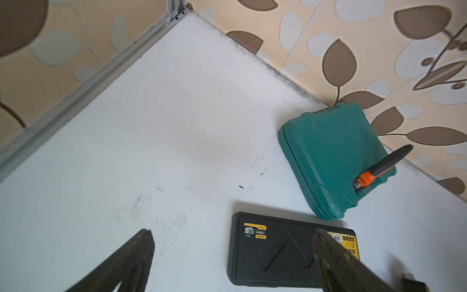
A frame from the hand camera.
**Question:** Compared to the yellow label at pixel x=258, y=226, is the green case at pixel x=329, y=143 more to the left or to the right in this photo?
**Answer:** right

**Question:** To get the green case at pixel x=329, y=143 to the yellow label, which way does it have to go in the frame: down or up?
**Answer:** down

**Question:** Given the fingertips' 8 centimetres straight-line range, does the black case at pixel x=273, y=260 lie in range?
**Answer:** no

